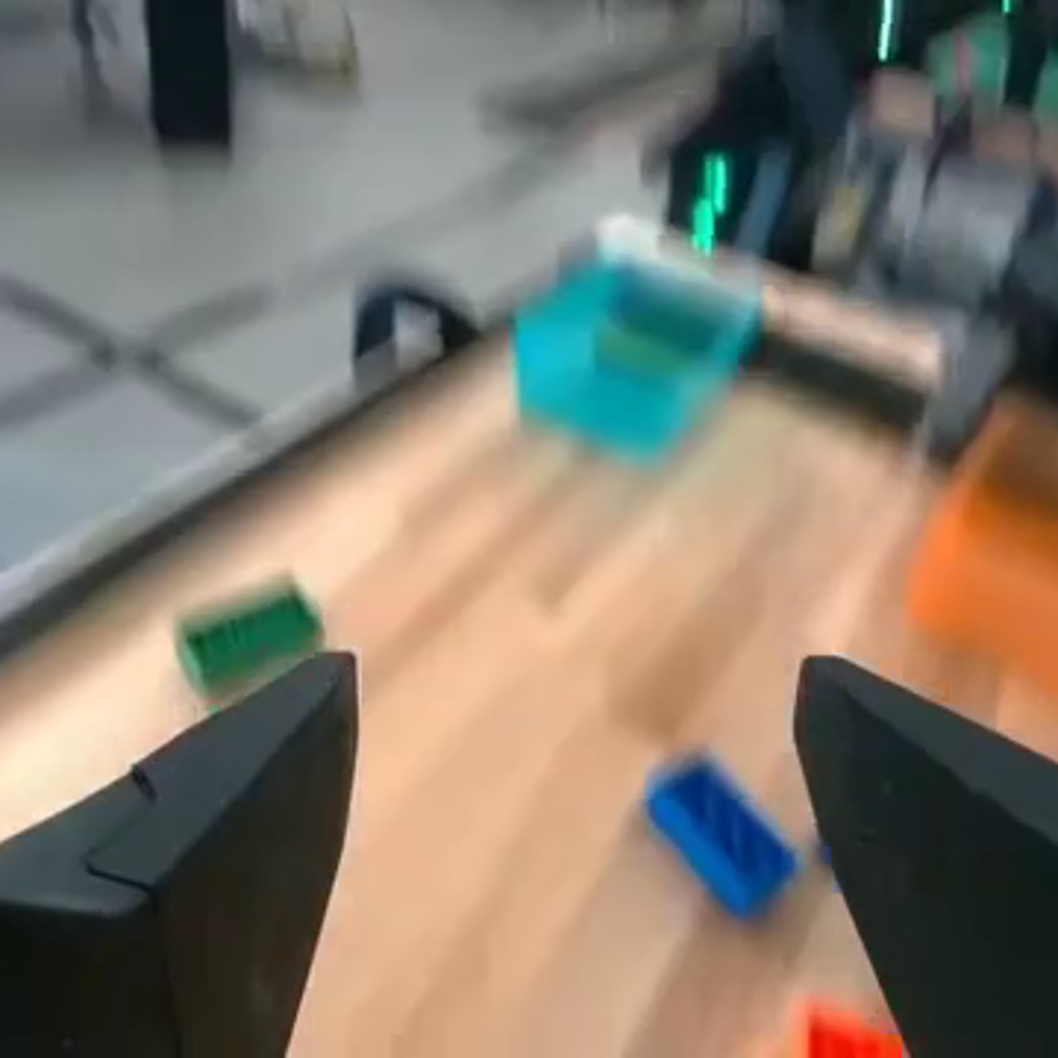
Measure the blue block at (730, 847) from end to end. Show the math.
True size ≈ 6.6 cm
Edge pixels: (664, 770), (771, 895)
Apparent size = √((771 - 664)² + (895 - 770)²) = 165 px
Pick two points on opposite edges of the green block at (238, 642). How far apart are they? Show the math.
True size ≈ 6.5 cm
Edge pixels: (180, 662), (317, 616)
Apparent size = √((317 - 180)² + (662 - 616)²) = 145 px
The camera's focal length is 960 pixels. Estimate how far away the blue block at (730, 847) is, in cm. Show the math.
Distance = focal length × true size / apparent size = 960 × 6.6 / 165 = 38.4 cm
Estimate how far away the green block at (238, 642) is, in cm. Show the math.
Distance = focal length × true size / apparent size = 960 × 6.5 / 145 = 43.0 cm
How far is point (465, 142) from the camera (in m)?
3.676
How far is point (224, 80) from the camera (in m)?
3.055
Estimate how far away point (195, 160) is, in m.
3.107
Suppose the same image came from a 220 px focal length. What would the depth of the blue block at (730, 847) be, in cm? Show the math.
Distance = focal length × true size / apparent size = 220 × 6.6 / 165 = 8.8 cm
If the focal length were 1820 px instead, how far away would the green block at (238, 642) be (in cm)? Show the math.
Distance = focal length × true size / apparent size = 1820 × 6.5 / 145 = 81.6 cm
